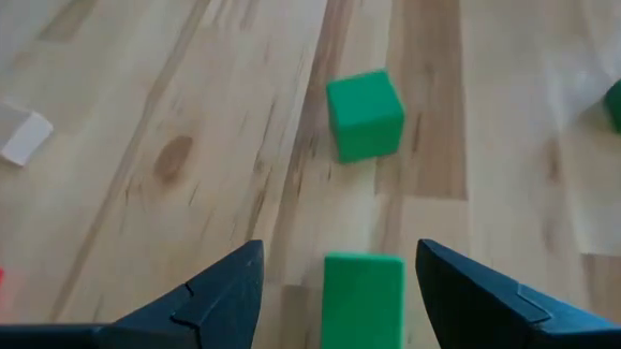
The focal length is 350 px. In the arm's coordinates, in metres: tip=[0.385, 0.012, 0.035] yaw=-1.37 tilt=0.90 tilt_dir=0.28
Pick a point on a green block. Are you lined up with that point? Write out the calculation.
Green block: pixel (361, 315)
Spot straight below the gripper: (346, 275)
Offset right in the image ≈ 0.004 m
Offset up in the image ≈ -0.013 m
Image right, in the arm's axes = (cos(yaw), sin(yaw)) = (cos(-1.37), sin(-1.37)) = (0.199, -0.980)
Image up, in the arm's axes = (-sin(yaw), cos(yaw)) = (0.980, 0.199)
Move = offset right × image right + offset up × image up = 0.004 × (0.199, -0.980) + (-0.013) × (0.980, 0.199) = (-0.012, -0.007) m
Target = tip + move = (0.385, 0.012) + (-0.012, -0.007) = (0.373, 0.005) m
Length of the move = √((-0.012)² + (-0.007)²) = 0.014 m
Lined up (within 0.02 m)? 0.014 < 0.02, so yes
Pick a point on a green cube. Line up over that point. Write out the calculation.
Green cube: pixel (366, 114)
Spot straight below the gripper: (346, 275)
Offset right in the image ≈ 0.012 m
Offset up in the image ≈ 0.070 m
Image right, in the arm's axes = (cos(yaw), sin(yaw)) = (cos(-1.37), sin(-1.37)) = (0.199, -0.980)
Image up, in the arm's axes = (-sin(yaw), cos(yaw)) = (0.980, 0.199)
Move = offset right × image right + offset up × image up = 0.012 × (0.199, -0.980) + 0.070 × (0.980, 0.199) = (0.071, 0.002) m
Target = tip + move = (0.385, 0.012) + (0.071, 0.002) = (0.456, 0.014) m
Length of the move = √(0.071² + 0.002²) = 0.071 m
Lined up before moving (within 0.02 m)? 0.071 ≥ 0.02, so no
